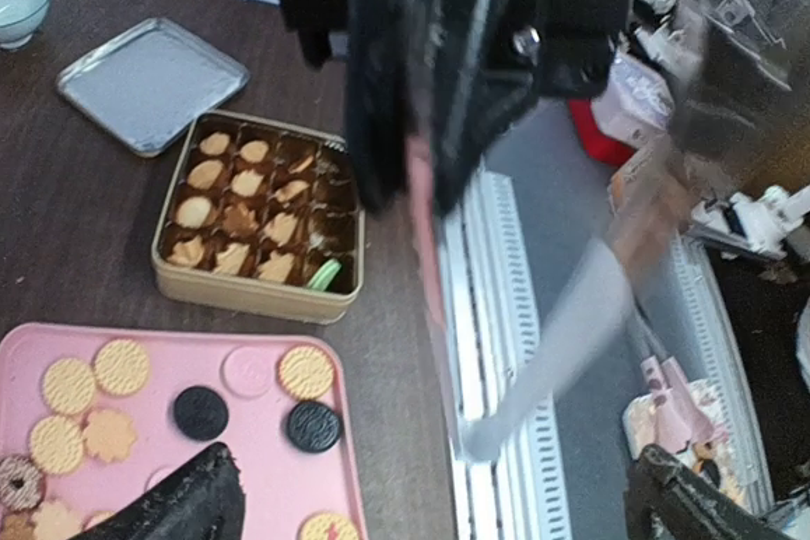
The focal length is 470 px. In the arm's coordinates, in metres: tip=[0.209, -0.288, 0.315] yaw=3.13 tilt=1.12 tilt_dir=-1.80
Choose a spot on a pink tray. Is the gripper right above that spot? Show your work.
Pink tray: pixel (288, 484)
Going straight down, the gripper lands at: (277, 513)
Offset right in the image ≈ 0.007 m
Offset up in the image ≈ 0.025 m
Image right, in the arm's axes = (cos(yaw), sin(yaw)) = (cos(3.13), sin(3.13)) = (-1.000, 0.012)
Image up, in the arm's axes = (-sin(yaw), cos(yaw)) = (-0.012, -1.000)
Move = offset right × image right + offset up × image up = 0.007 × (-1.000, 0.012) + 0.025 × (-0.012, -1.000) = (-0.007, -0.025) m
Goal = tip + move = (0.209, -0.288) + (-0.007, -0.025) = (0.202, -0.313) m
Distance to move = √((-0.007)² + (-0.025)²) = 0.026 m
Lined up (within 0.02 m)? 0.026 ≥ 0.02, so no
